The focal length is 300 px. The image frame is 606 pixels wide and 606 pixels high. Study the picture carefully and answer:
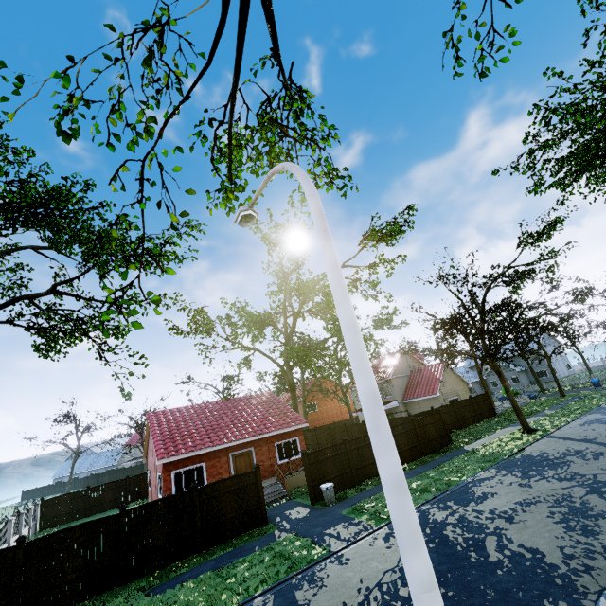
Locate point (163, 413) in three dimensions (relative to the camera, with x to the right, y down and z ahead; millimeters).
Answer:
(-10839, 8561, 23516)

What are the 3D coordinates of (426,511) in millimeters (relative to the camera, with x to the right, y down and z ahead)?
(4891, 8263, 11992)

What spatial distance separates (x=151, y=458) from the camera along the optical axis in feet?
75.7

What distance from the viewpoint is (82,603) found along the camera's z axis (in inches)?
397

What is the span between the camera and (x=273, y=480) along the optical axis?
65.7 ft

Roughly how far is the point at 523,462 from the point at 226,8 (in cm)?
2036

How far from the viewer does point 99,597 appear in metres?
10.5

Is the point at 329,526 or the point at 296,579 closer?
the point at 296,579

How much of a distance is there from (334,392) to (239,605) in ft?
80.3

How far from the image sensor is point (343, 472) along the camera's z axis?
1711cm

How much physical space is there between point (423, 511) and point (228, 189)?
13.7 m

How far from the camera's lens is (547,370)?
54.7 m

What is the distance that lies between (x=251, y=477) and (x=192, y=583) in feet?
15.7

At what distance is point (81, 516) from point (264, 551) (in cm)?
2664

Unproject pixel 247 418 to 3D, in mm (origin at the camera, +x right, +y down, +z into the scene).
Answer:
(-4268, 8863, 23344)

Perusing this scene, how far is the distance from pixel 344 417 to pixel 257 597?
4450 centimetres

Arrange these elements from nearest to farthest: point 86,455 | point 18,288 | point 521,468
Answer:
point 521,468 < point 18,288 < point 86,455

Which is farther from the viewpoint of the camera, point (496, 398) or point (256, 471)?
point (496, 398)

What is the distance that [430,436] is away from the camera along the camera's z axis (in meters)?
21.5

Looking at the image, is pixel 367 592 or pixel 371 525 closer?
pixel 367 592

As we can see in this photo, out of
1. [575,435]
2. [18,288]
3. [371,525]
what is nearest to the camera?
[371,525]

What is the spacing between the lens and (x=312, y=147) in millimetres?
8461

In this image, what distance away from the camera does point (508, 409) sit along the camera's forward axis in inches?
1260
